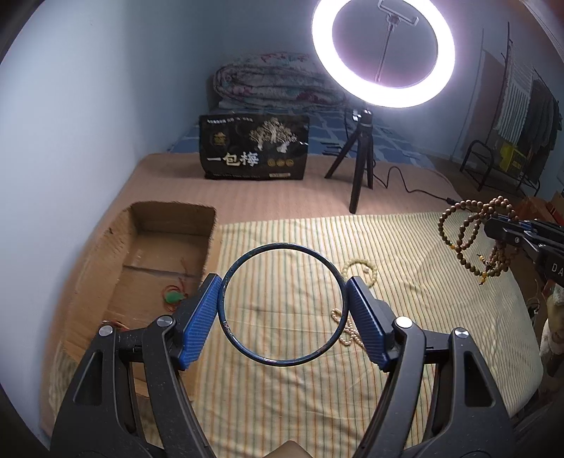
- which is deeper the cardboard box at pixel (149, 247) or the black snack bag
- the black snack bag
